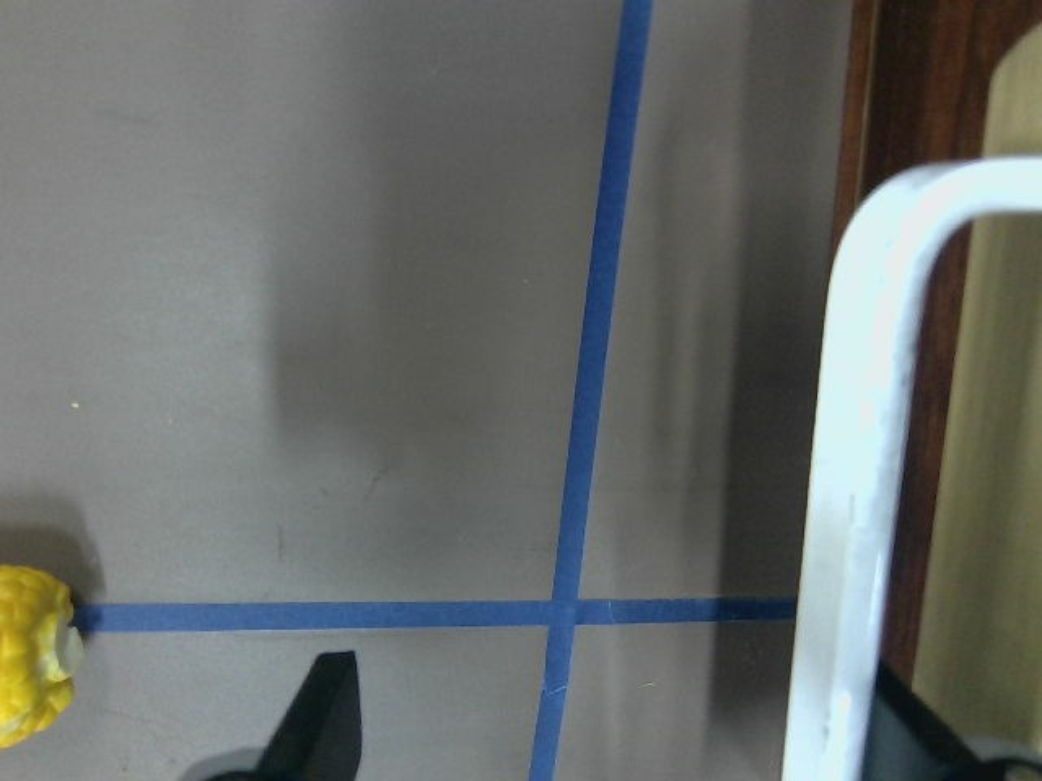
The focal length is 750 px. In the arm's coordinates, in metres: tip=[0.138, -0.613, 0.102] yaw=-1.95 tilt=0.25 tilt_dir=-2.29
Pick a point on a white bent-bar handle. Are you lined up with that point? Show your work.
White bent-bar handle: pixel (896, 235)
Spot straight below the gripper: (490, 502)
Error right in the image ≈ 0.057 m
Error up in the image ≈ 0.089 m
Image right, in the arm's axes = (cos(yaw), sin(yaw)) = (cos(-1.95), sin(-1.95)) = (-0.370, -0.929)
Image up, in the arm's axes = (-sin(yaw), cos(yaw)) = (0.929, -0.370)
Move = error right × image right + error up × image up = 0.057 × (-0.370, -0.929) + 0.089 × (0.929, -0.370) = (0.062, -0.086) m
New position = tip + move = (0.138, -0.613) + (0.062, -0.086) = (0.200, -0.699) m
Distance to move = √(0.062² + (-0.086)²) = 0.106 m
Lined up (within 0.02 m)? 0.106 ≥ 0.02, so no
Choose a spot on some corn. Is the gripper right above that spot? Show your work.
Corn: pixel (41, 650)
Spot straight below the gripper: (490, 502)
Error right in the image ≈ -0.131 m
Error up in the image ≈ -0.019 m
Image right, in the arm's axes = (cos(yaw), sin(yaw)) = (cos(-1.95), sin(-1.95)) = (-0.370, -0.929)
Image up, in the arm's axes = (-sin(yaw), cos(yaw)) = (0.929, -0.370)
Move = error right × image right + error up × image up = -0.131 × (-0.370, -0.929) + (-0.019) × (0.929, -0.370) = (0.031, 0.129) m
New position = tip + move = (0.138, -0.613) + (0.031, 0.129) = (0.169, -0.484) m
Distance to move = √(0.031² + 0.129²) = 0.133 m
Lined up (within 0.02 m)? 0.133 ≥ 0.02, so no
